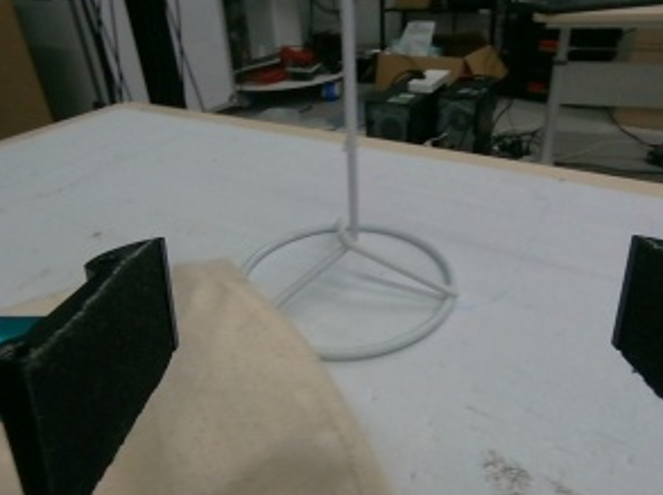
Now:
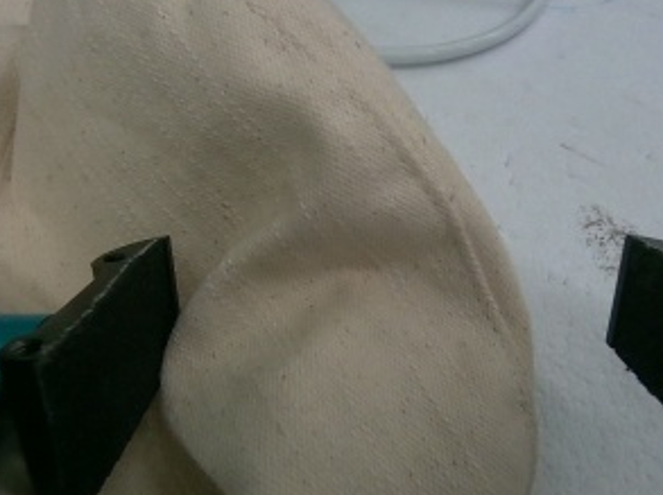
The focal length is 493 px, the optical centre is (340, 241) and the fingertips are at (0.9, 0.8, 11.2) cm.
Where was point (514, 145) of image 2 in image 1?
[434, 410]
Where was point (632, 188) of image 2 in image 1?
[516, 434]
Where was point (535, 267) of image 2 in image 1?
out of view
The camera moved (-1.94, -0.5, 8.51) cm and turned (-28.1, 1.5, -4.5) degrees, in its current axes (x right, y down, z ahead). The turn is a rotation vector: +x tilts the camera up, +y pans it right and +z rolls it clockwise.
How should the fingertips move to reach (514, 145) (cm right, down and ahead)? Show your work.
Same point in image 1: (434, 410)
Lens distortion: small
Corrected for the turn = (434, 410) rotated by (28.1, -1.5, 4.5) degrees = (413, 167)
Disparity in x = 413 - 514 = -101 px
Pixels from centre = 413 - 340 = 73 px
Depth = (focal length × move right - pixels from centre × move ahead) / disparity = (493 × (-1.94) - 73 × 8.51) / (-101) = (-956.42 - 621.23) / (-101) = -1577.65 / (-101) = 15.6 cm
Right of the camera = (x - centre x) × depth / focal length = (514 - 340) × 15.6 / 493 = 5.5 cm
Down from the camera = (y - centre y) × depth / focal length = (145 - 241) × 15.6 / 493 = -3.0 cm
From the fingertips = (right, down, depth) - fingertips = (5.5, -3.0, 15.6) - (0.9, 0.8, 11.2) = (4.6, -3.8, 4.4) cm
Would the fingertips close on that exact spot? no
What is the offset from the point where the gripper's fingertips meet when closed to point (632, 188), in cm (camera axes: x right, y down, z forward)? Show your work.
Same point in image 1: (516, 434)
Lens distortion: small
Corrected for the turn = (516, 434) rotated by (28.1, -1.5, 4.5) degrees = (485, 194)
Disparity in x = 485 - 632 = -147 px
Pixels from centre = 485 - 340 = 145 px
Depth = (focal length × move right - pixels from centre × move ahead) / disparity = (493 × (-1.94) - 145 × 8.51) / (-147) = (-956.42 - 1233.95) / (-147) = -2190.37 / (-147) = 14.9 cm
Right of the camera = (x - centre x) × depth / focal length = (632 - 340) × 14.9 / 493 = 8.8 cm
Down from the camera = (y - centre y) × depth / focal length = (188 - 241) × 14.9 / 493 = -1.6 cm
From the fingertips = (right, down, depth) - fingertips = (8.8, -1.6, 14.9) - (0.9, 0.8, 11.2) = (7.9, -2.4, 3.7) cm
Would the fingertips close on that exact spot? no
